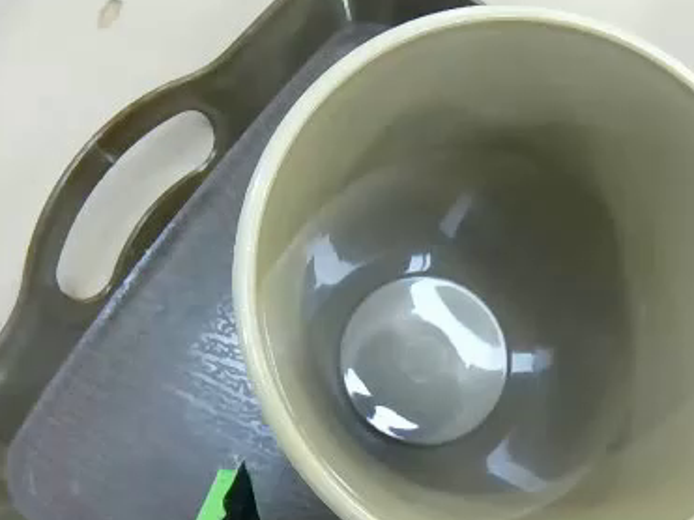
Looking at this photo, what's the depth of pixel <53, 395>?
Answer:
Roughly 24.3 centimeters from the viewpoint.
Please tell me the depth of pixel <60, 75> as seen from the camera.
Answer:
Somewhere near 27.5 centimeters.
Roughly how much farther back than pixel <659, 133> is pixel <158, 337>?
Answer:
Just about 14.9 centimeters.
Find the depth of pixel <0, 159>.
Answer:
Maybe 26.7 centimeters.
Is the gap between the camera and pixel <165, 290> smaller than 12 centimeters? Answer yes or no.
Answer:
no
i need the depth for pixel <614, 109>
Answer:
That's 10.2 centimeters.
